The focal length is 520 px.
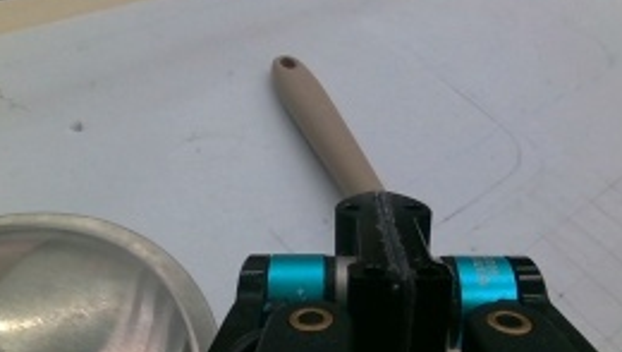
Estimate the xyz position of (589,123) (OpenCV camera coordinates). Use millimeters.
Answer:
(158, -30, 291)

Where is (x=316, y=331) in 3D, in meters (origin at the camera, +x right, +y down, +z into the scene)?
(0.001, 0.020, 0.065)

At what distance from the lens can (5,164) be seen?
23.2cm

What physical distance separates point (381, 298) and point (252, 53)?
0.251m

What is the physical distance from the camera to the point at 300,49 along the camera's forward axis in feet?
1.030

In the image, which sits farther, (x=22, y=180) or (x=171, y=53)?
(x=171, y=53)

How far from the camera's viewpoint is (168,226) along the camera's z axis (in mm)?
216

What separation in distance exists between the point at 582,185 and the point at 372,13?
176mm

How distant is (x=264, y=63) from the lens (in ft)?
0.986

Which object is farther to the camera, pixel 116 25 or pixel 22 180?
pixel 116 25

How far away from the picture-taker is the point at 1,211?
214mm

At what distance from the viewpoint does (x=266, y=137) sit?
0.258 meters

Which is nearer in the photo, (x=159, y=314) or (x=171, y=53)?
(x=159, y=314)

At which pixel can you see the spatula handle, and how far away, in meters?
[324,128], 0.246 meters

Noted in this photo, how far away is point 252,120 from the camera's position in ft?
0.872

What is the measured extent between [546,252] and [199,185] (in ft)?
0.513

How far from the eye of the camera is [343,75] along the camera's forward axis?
0.300 metres

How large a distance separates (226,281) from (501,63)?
225 mm
